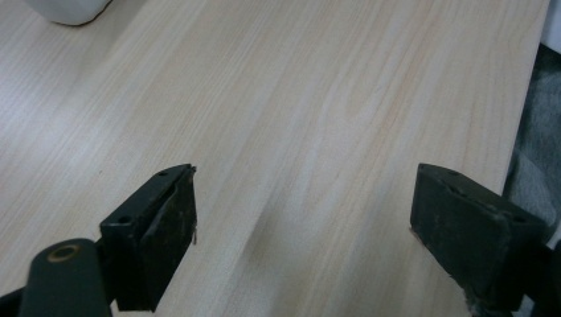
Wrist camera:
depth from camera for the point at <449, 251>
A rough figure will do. The depth is 8 cm.
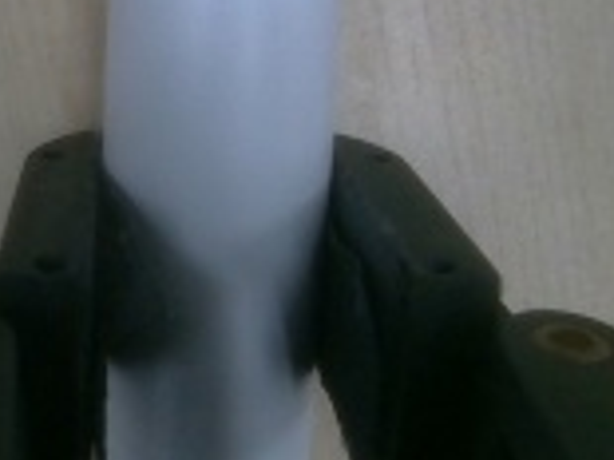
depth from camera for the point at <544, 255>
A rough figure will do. The depth is 13 cm.
